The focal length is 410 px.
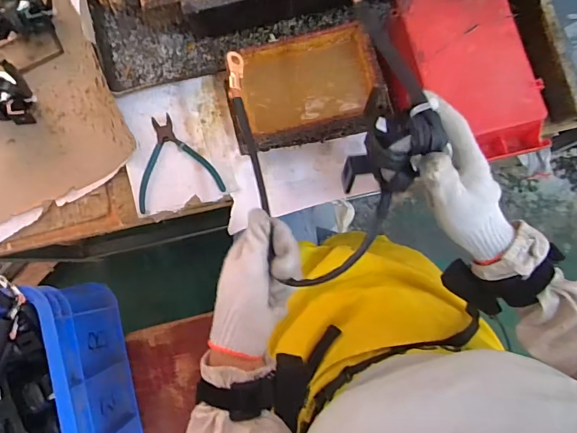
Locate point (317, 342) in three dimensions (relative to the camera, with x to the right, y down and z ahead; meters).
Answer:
(0.038, 0.167, 0.545)

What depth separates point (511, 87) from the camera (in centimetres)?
50.3

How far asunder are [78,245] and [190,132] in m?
0.90

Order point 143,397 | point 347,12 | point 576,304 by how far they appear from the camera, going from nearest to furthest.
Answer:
point 576,304
point 347,12
point 143,397

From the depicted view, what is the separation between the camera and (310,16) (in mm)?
646

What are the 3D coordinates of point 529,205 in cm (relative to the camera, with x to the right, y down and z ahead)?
(91.9, -4.0, 156.1)

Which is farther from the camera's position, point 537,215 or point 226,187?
point 537,215

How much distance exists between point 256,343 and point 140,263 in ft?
3.87

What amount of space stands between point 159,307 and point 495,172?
1.37 m

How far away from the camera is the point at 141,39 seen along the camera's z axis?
658 mm

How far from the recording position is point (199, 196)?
24.38 inches

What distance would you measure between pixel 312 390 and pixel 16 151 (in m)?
0.60

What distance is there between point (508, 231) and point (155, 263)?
1301mm

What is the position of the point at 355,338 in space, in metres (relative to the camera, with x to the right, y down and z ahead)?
(0.083, 0.152, 0.514)

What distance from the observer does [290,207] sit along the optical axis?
1.994 ft

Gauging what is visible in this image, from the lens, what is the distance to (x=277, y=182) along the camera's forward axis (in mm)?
618

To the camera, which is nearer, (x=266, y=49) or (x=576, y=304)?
(x=576, y=304)

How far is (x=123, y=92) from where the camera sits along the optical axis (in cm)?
63.2

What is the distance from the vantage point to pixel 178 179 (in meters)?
0.62

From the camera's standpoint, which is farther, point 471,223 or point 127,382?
point 127,382

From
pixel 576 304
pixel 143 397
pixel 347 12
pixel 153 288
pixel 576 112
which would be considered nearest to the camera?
pixel 576 304

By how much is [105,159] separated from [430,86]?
19.33 inches

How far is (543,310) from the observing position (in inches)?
15.02
